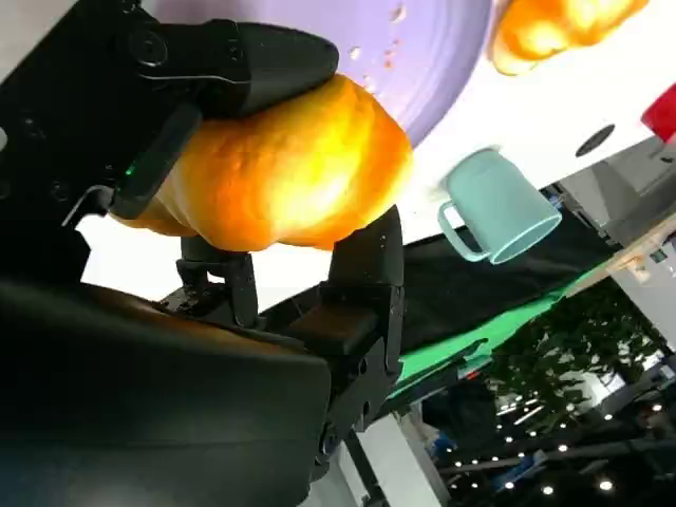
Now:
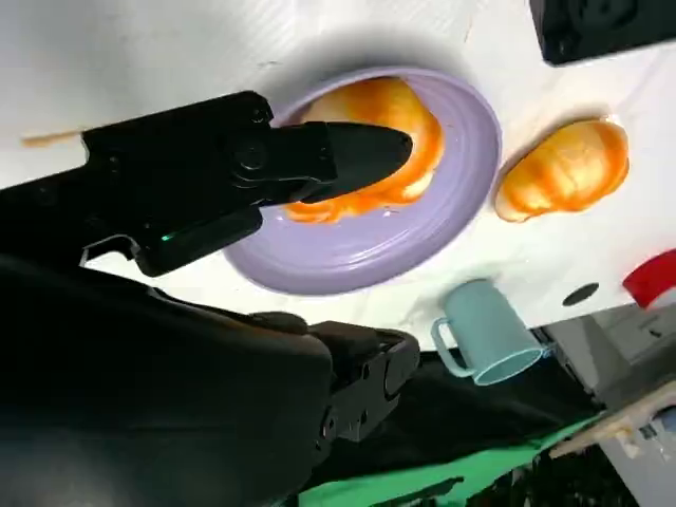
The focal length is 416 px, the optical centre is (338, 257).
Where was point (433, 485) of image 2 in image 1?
[461, 350]
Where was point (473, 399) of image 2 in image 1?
[488, 268]
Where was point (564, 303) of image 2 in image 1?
[578, 154]
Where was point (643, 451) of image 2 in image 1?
[654, 274]
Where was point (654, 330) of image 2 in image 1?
[665, 156]
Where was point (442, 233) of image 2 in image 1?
[433, 110]
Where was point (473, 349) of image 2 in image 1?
[486, 230]
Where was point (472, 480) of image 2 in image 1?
[495, 337]
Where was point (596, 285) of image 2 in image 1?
[612, 127]
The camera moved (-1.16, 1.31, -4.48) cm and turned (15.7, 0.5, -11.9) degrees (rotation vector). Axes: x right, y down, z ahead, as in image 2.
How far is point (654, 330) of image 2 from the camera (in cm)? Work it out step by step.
In image 1: (665, 156)
Lens distortion: small
Corrected for the turn = (665, 156) rotated by (-15.7, -0.5, 11.9) degrees = (659, 339)
Parallax in y = 339 − 330 = 9 px, too small to triangulate
Depth ≈ 146.6 cm
